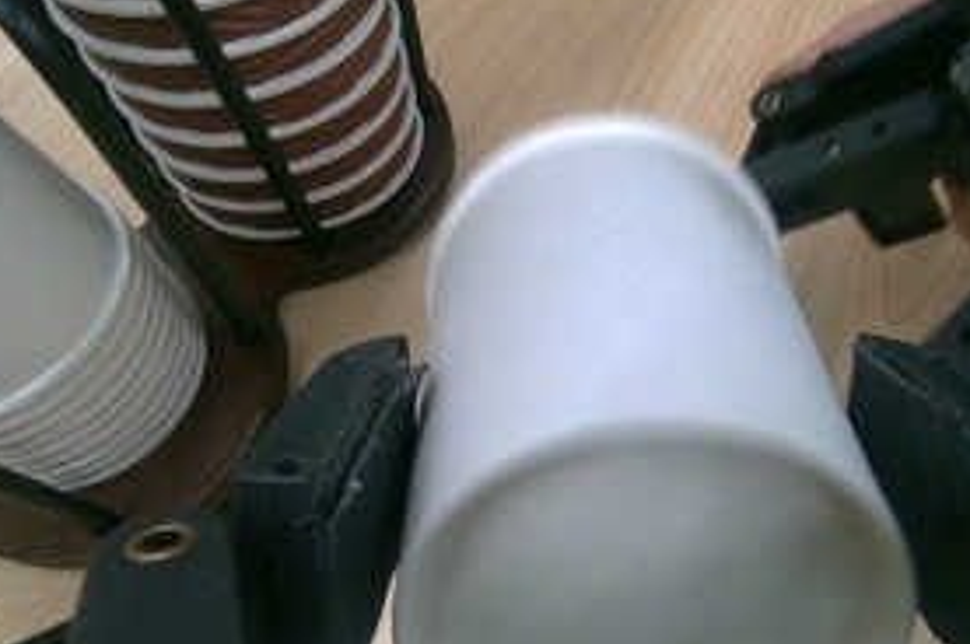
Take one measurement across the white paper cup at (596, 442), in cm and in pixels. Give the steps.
Real span ≈ 4.4 cm
Edge pixels: (421, 442), (856, 442)
Span in the image = 856 - 421 = 435 px
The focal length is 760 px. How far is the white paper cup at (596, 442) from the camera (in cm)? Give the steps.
Depth = focal length · real span / span in the image = 760 · 4.4 / 435 = 7.7 cm
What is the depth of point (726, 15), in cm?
30.8
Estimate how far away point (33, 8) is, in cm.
13.6
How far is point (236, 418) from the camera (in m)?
0.22
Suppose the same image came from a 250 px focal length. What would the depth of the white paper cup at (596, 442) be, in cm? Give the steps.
Depth = focal length · real span / span in the image = 250 · 4.4 / 435 = 2.5 cm
